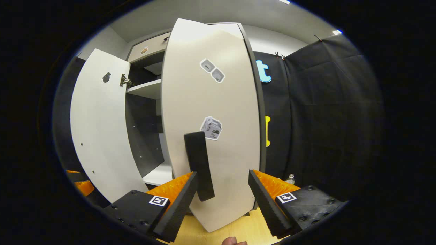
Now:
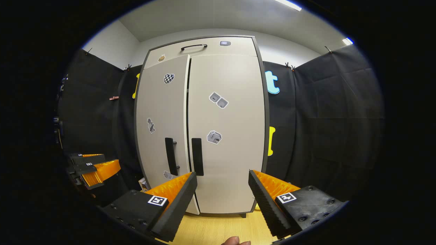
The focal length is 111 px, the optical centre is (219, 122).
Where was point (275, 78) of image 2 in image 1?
[265, 67]
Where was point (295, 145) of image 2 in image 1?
[292, 134]
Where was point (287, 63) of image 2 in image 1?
[276, 53]
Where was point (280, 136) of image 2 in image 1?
[275, 125]
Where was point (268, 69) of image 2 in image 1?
[258, 59]
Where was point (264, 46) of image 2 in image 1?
[252, 36]
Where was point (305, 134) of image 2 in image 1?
[302, 122]
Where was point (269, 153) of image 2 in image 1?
[267, 144]
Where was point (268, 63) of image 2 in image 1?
[258, 53]
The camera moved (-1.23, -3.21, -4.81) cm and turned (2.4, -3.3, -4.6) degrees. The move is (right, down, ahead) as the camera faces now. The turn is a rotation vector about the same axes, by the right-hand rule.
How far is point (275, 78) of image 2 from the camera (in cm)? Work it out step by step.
Match in image 1: (265, 67)
Lens distortion: too large to triangulate
Depth ≈ 98.1 cm
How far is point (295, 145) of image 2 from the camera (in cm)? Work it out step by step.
Match in image 1: (292, 134)
Lens distortion: too large to triangulate
Depth ≈ 95.7 cm
